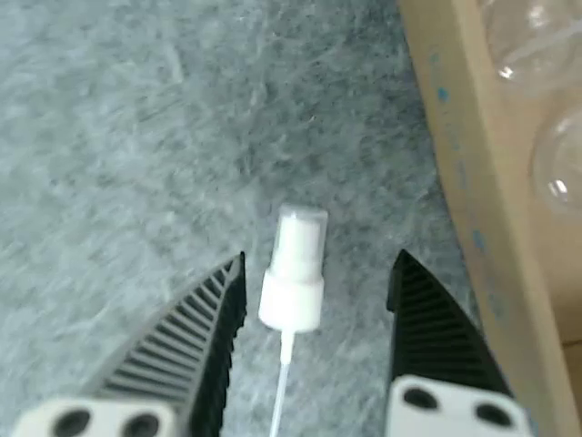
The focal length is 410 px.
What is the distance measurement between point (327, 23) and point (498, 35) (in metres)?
0.063

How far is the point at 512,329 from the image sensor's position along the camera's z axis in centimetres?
12.4

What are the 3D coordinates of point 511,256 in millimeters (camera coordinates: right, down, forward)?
(56, 9, 105)

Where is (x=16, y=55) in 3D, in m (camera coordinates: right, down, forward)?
(-0.119, -0.071, 0.178)

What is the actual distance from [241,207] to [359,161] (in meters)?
0.052

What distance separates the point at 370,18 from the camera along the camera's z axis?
6.26 inches

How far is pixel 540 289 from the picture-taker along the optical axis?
101 millimetres

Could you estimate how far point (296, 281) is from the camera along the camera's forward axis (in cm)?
15.3

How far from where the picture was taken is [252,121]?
16.8 centimetres

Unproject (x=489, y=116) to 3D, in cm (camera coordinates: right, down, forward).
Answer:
(4.6, -2.4, 9.5)

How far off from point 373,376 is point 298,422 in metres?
0.038

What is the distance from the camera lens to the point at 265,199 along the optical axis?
17.0 centimetres

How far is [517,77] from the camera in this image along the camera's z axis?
6.07 inches

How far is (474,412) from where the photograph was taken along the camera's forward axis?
0.076 m

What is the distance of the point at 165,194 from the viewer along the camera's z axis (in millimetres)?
175

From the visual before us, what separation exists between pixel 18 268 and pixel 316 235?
0.137 metres

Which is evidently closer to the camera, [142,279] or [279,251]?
[279,251]

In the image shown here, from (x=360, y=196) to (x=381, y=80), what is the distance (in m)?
0.046

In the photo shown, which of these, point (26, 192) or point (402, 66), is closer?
point (402, 66)

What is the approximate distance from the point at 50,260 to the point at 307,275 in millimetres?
118
